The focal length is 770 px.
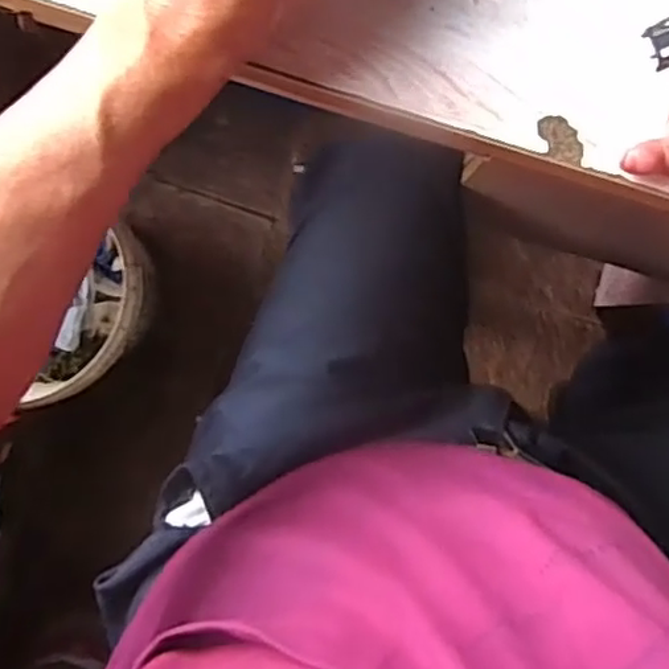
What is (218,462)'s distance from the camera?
0.489 metres

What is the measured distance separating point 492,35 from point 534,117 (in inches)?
1.81

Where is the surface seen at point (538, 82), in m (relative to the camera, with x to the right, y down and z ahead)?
(0.101, -0.125, 0.363)

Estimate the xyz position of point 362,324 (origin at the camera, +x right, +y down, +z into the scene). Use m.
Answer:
(0.020, -0.010, 0.534)

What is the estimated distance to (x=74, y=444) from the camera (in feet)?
3.568

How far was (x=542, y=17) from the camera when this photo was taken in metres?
0.362

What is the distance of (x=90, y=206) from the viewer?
325mm

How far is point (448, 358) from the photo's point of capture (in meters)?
0.534

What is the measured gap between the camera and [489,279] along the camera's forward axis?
1160mm

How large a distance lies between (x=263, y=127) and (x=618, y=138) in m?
0.811

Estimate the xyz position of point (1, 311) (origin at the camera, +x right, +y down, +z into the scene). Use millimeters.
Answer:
(-133, -12, 316)

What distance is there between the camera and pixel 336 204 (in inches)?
23.52

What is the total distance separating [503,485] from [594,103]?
19.9cm

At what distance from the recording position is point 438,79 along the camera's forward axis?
36.0cm

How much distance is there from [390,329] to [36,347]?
246mm

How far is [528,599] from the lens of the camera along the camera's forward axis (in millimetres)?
336
